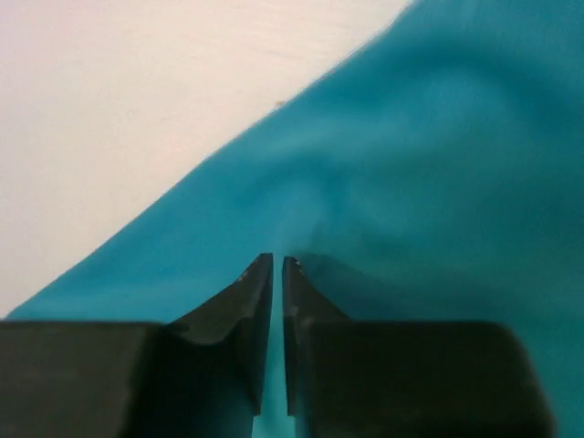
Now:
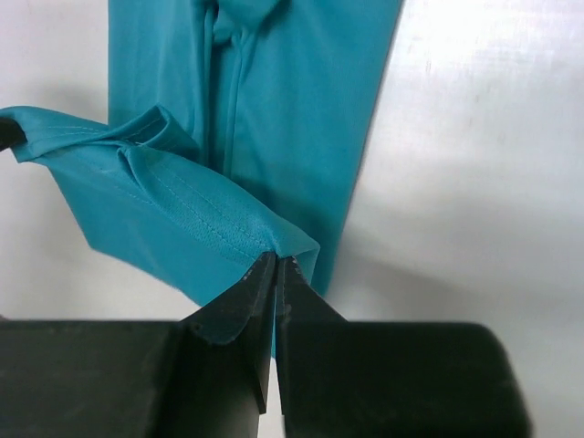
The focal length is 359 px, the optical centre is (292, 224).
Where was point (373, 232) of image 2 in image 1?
out of view
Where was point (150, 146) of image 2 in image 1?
out of view
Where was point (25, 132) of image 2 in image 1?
out of view
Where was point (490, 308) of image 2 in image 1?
out of view
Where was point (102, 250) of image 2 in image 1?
out of view
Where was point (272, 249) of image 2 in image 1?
moved
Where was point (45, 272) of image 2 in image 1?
out of view
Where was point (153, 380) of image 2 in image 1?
on the gripper
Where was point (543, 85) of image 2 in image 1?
out of view
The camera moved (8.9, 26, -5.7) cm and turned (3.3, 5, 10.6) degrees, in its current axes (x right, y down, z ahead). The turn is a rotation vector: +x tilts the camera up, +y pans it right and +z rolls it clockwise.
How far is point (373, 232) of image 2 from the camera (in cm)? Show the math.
Same point in image 1: out of view, so can't triangulate
Depth by eye ≈ 21.6 cm
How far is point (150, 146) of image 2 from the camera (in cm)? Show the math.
Same point in image 1: out of view, so can't triangulate
Depth by eye ≈ 20.5 cm
